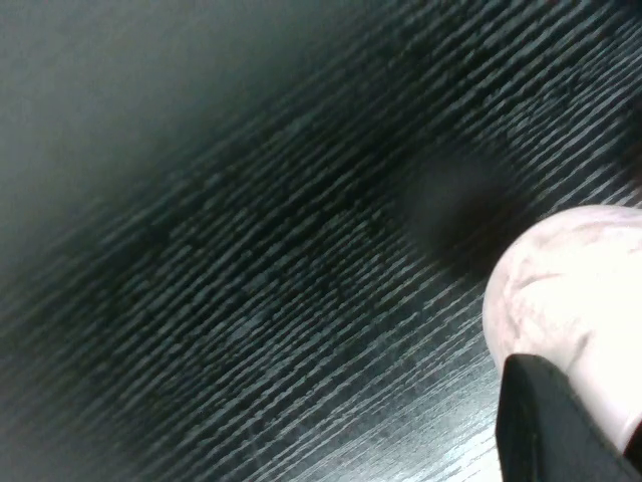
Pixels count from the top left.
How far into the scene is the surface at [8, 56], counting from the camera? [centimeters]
19.4
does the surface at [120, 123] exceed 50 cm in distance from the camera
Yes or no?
No.
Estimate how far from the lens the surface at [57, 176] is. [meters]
0.201
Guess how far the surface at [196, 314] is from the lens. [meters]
0.210
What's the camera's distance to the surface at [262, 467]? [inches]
3.0
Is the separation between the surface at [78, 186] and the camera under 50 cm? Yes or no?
Yes.
